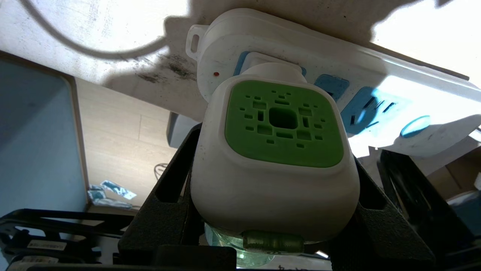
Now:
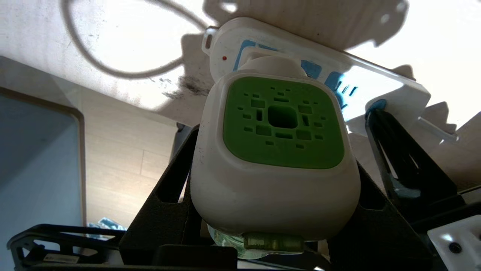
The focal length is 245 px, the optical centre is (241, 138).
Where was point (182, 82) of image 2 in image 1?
[164, 63]
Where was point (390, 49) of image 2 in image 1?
[459, 21]
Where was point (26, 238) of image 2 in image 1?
[7, 224]
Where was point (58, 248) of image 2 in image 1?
[43, 234]
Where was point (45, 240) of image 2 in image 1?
[28, 227]
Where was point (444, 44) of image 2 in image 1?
out of view
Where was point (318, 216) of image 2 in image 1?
on the gripper
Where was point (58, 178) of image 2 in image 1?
[55, 143]
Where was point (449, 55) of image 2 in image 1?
out of view
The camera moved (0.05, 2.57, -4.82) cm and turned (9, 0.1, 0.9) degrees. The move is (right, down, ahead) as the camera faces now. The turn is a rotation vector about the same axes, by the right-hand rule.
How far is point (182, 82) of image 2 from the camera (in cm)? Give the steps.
Same point in image 1: (164, 63)
Lens distortion: small
Corrected for the turn = (164, 63) rotated by (-9, -0.1, -0.9) degrees = (165, 105)
Disparity in y = 105 − 82 = 23 px
Pixels from centre = 105 − 138 = -33 px
Depth = (focal length × move down − pixels from centre × move ahead) ÷ disparity = (245 × 2.57 − (-33) × (-4.82)) ÷ 23 = (629.65 − 159.06) ÷ 23 = 470.59 ÷ 23 = 20.5 cm
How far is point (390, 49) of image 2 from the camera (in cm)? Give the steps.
Same point in image 1: (459, 21)
Lens distortion: small
Corrected for the turn = (459, 21) rotated by (-9, -0.1, -0.9) degrees = (444, 62)
Disparity in x = 444 − 390 = 54 px
Pixels from centre = 444 − 241 = 203 px
Depth = (focal length × move right − pixels from centre × move ahead) ÷ disparity = (245 × 0.05 − 203 × (-4.82)) ÷ 54 = (12.25 − (-978.46)) ÷ 54 = 990.71 ÷ 54 = 18.3 cm
